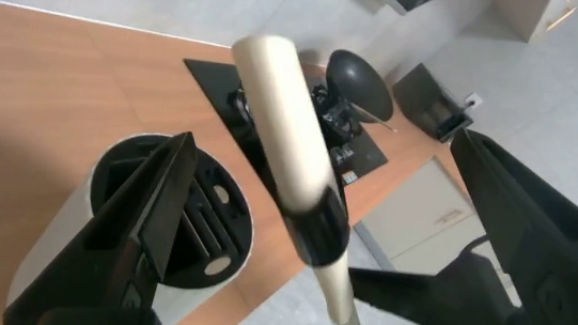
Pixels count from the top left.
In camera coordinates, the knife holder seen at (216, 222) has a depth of 11.5 inches.
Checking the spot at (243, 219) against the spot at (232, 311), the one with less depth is the spot at (243, 219).
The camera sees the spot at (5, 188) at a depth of 15.3 inches.
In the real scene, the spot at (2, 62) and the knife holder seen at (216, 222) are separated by 16.1 inches, point to point.
